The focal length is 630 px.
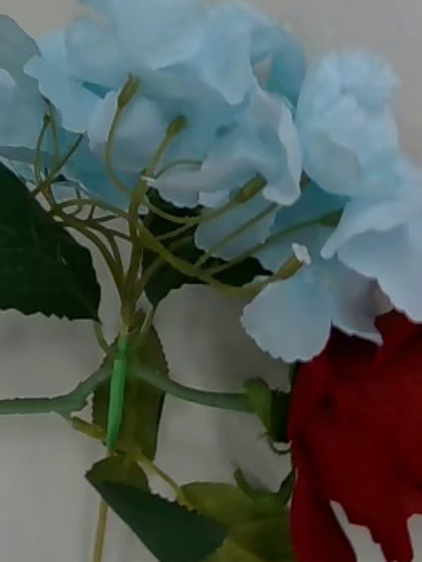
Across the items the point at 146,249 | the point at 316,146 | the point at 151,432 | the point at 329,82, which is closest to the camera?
the point at 316,146

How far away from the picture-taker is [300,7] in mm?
239

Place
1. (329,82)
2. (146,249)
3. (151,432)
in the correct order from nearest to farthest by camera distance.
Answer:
(329,82) < (146,249) < (151,432)

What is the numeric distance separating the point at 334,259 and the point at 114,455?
108 mm

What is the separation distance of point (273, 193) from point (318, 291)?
0.028m

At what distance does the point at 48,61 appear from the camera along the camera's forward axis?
18.1 cm

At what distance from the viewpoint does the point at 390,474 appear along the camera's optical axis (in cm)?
16.7

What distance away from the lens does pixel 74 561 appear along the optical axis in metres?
0.267

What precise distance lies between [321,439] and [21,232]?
10.2 centimetres

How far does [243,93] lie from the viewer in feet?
0.525

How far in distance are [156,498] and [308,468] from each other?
50 mm

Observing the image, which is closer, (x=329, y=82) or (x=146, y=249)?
(x=329, y=82)

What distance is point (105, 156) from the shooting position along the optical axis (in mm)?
179

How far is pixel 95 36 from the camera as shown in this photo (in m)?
0.174

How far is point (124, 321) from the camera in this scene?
0.209m

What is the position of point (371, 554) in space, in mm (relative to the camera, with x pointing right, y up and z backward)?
(56, -96, -235)

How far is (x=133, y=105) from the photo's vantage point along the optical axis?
176 mm

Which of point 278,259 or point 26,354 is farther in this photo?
point 26,354

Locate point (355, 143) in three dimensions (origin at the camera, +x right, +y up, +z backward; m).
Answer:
(0.035, 0.033, -0.152)

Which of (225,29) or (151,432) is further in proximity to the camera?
(151,432)

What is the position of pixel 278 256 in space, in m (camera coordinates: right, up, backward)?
(0.018, 0.007, -0.175)

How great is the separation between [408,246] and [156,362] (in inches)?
5.19

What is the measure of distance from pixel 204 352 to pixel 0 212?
0.102 meters
